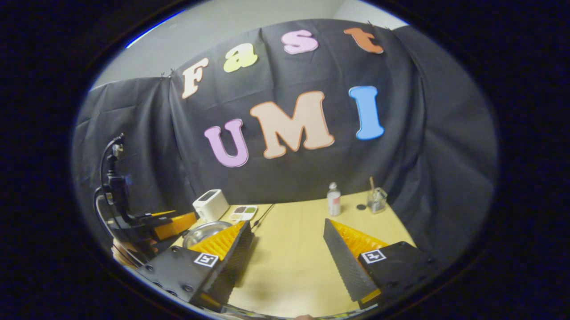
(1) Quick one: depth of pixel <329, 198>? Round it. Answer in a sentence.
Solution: It's 0.60 m away.
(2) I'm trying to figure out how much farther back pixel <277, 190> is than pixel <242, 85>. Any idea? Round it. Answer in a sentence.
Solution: The gap is 0.18 m.
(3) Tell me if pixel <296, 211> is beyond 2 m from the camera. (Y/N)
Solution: N.
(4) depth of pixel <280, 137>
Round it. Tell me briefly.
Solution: Depth: 0.71 m.
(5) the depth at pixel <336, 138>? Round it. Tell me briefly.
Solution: Around 0.67 m.
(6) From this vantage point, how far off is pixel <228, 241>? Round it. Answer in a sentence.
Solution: The camera is 0.10 m from pixel <228, 241>.
